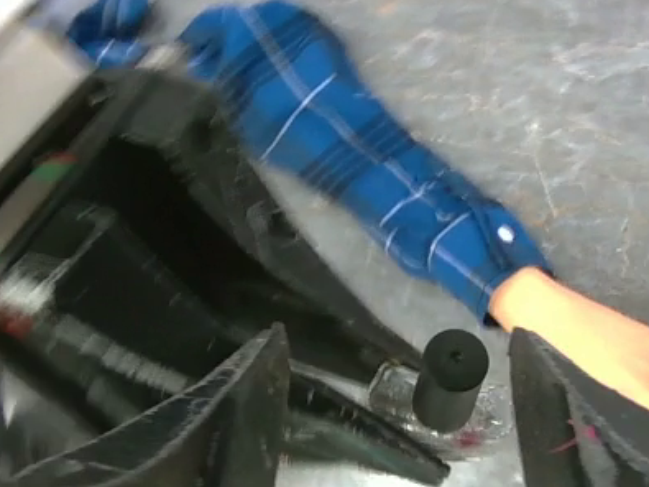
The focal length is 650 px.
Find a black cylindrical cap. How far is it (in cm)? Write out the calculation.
Location: (455, 361)
Edge pixels: (421, 371), (479, 390)
Size in the image = √((479 - 421)² + (390 - 371)²) = 61 px
Physical size ≈ 1.4 cm
Depth = focal length · physical size / size in the image = 650 · 1.4 / 61 = 14.9 cm
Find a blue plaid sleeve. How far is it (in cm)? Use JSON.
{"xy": [303, 112], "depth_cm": 51.0}
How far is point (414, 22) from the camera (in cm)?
57.7
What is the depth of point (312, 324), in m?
0.178
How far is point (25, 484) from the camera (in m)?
0.067
